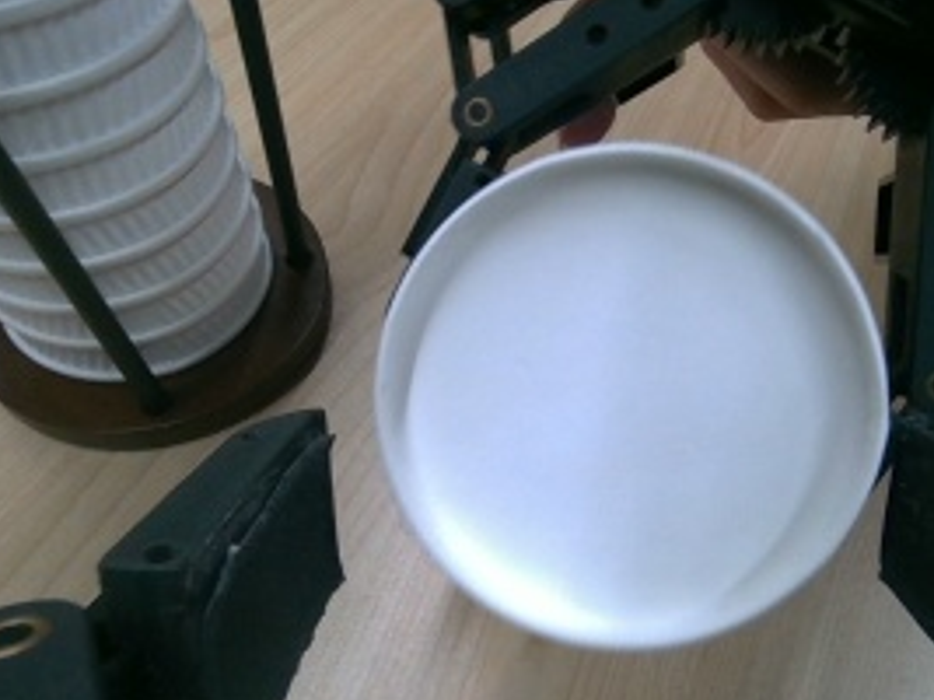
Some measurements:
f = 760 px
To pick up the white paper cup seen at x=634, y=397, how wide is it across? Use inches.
Close to 2.2 in.

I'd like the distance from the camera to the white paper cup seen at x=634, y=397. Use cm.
Estimated at 8.8 cm.

